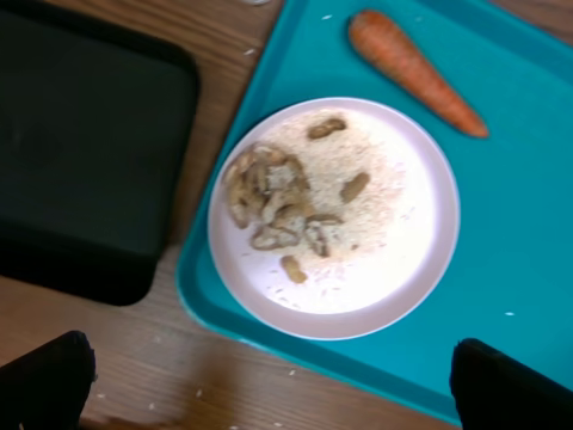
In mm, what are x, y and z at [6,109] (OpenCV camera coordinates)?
(-206, -78, 276)

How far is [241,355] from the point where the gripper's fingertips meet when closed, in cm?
25.8

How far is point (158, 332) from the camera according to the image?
1.068 feet

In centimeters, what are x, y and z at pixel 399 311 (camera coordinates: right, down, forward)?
(9.0, 7.7, 31.2)

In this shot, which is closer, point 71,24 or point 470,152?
point 71,24

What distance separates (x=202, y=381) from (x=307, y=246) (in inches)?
6.18

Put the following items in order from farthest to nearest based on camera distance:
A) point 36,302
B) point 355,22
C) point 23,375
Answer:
1. point 36,302
2. point 355,22
3. point 23,375

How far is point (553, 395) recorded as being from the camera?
2.62 inches

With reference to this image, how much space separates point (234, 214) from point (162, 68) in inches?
4.62

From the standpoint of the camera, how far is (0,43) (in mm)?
266

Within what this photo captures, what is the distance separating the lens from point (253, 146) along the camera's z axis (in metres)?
0.28

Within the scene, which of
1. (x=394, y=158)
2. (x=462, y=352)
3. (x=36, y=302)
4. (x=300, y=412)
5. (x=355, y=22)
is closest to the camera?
(x=462, y=352)

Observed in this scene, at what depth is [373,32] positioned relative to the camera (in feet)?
0.83

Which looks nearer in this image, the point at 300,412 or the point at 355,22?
the point at 355,22

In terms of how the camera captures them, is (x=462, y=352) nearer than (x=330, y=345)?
Yes

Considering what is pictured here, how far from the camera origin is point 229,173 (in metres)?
0.28

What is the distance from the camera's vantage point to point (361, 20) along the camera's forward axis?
0.26m

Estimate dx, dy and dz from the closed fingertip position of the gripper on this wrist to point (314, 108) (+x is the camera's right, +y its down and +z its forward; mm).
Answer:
(24, -110, 181)

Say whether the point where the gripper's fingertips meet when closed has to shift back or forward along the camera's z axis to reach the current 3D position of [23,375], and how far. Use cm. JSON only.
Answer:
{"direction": "back", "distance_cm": 2.7}

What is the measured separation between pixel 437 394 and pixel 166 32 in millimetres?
374

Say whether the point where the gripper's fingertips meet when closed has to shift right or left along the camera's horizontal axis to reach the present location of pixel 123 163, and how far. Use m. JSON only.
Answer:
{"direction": "left", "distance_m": 0.119}

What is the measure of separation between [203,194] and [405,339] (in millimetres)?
211

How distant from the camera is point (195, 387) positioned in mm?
340

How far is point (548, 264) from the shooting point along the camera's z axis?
0.33m

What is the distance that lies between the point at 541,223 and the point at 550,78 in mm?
112

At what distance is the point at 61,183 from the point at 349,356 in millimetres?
274

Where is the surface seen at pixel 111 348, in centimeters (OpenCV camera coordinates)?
(-15.0, 11.4, 32.6)
